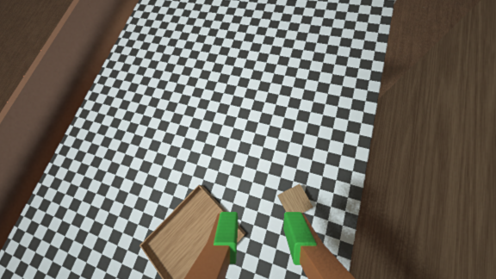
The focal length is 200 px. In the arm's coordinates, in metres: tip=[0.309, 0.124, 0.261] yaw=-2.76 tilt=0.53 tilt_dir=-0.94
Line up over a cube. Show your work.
Cube: pixel (294, 200)
Spot straight below the gripper: (270, 205)
Gap right in the image ≈ 0.047 m
Gap up in the image ≈ 0.011 m
Image right, in the arm's axes = (cos(yaw), sin(yaw)) = (cos(-2.76), sin(-2.76)) = (-0.928, -0.372)
Image up, in the arm's axes = (-sin(yaw), cos(yaw)) = (0.372, -0.928)
Move = gap right × image right + gap up × image up = 0.047 × (-0.928, -0.372) + 0.011 × (0.372, -0.928) = (-0.040, -0.028) m
New position = tip + move = (0.309, 0.124) + (-0.040, -0.028) = (0.269, 0.096) m
Distance to move = √((-0.040)² + (-0.028)²) = 0.049 m
Lined up before moving (within 0.02 m)? 0.049 ≥ 0.02, so no
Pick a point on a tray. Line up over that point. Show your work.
Tray: pixel (182, 237)
Spot straight below the gripper: (270, 205)
Gap right in the image ≈ -0.192 m
Gap up in the image ≈ -0.066 m
Image right, in the arm's axes = (cos(yaw), sin(yaw)) = (cos(-2.76), sin(-2.76)) = (-0.928, -0.372)
Image up, in the arm's axes = (-sin(yaw), cos(yaw)) = (0.372, -0.928)
Move = gap right × image right + gap up × image up = -0.192 × (-0.928, -0.372) + (-0.066) × (0.372, -0.928) = (0.154, 0.133) m
New position = tip + move = (0.309, 0.124) + (0.154, 0.133) = (0.463, 0.257) m
Distance to move = √(0.154² + 0.133²) = 0.203 m
Lined up before moving (within 0.02 m)? 0.203 ≥ 0.02, so no
